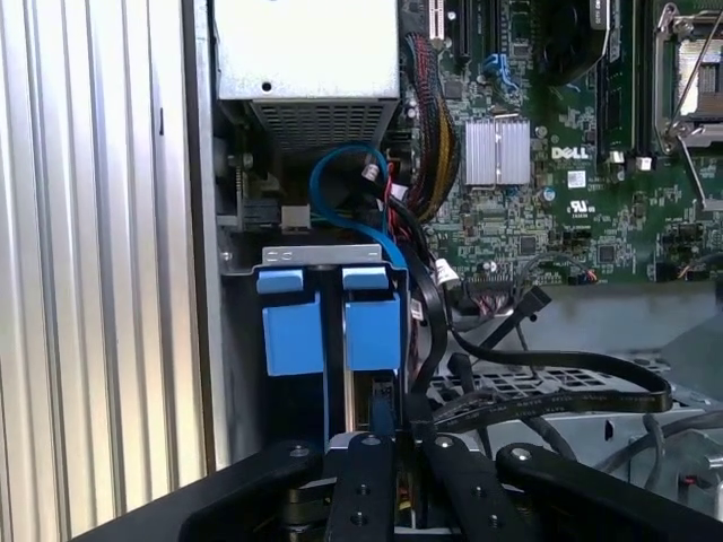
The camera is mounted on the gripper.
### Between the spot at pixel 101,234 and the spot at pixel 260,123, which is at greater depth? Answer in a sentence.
Of the pair the spot at pixel 101,234 and the spot at pixel 260,123, the one farther out is the spot at pixel 101,234.

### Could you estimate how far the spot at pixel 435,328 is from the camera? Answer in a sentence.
From the look of it, the spot at pixel 435,328 is 20.1 cm from the camera.

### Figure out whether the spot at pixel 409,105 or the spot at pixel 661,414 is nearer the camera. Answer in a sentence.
Out of the spot at pixel 661,414 and the spot at pixel 409,105, closest to the camera is the spot at pixel 661,414.

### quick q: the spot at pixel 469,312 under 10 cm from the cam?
No

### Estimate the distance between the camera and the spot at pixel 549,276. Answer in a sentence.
From the viewpoint of this photo, the spot at pixel 549,276 is 31.1 cm away.

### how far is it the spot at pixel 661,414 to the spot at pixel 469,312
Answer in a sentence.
distance from the spot at pixel 661,414 to the spot at pixel 469,312 is roughly 12.1 cm

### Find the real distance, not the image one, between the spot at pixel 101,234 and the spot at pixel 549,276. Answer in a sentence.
Measured in 3D, the distance from the spot at pixel 101,234 to the spot at pixel 549,276 is 31.3 cm.

